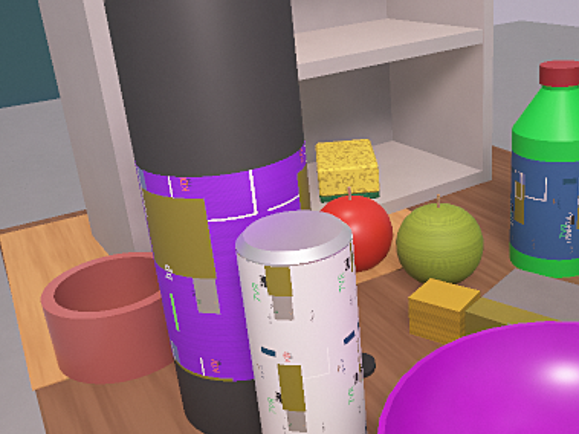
Distance of the sponge seen at (347, 170) relative to the bottle seen at (203, 104)? Round it.
around 35 cm
How much distance separates the camera from the sponge seen at (347, 170)? Round it.
around 65 cm
Distance from the spot at pixel (451, 365) to the spot at pixel (295, 113)? Round it.
around 16 cm
Depth reading at the spot at pixel (87, 16)? Round it.
around 48 cm
the depth at the bottle seen at (203, 104)? Round it.
around 32 cm
Give me the depth of the spot at pixel (335, 113). Round it.
around 78 cm
How far off is the spot at pixel (555, 408) from whoever took this picture? Round it.
around 36 cm
